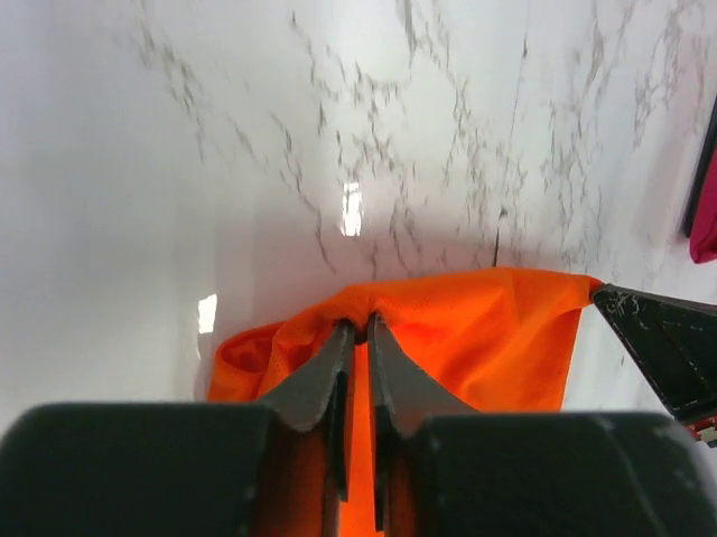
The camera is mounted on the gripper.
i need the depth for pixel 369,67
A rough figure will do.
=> I'd estimate 17 centimetres.
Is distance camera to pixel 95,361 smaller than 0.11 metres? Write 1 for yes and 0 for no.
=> 0
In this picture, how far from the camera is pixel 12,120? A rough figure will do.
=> It's roughly 11 centimetres from the lens.
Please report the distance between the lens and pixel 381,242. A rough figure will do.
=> Around 20 centimetres.
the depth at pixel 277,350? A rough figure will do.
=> Looks like 17 centimetres.
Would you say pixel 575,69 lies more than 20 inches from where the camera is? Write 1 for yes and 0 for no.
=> 0
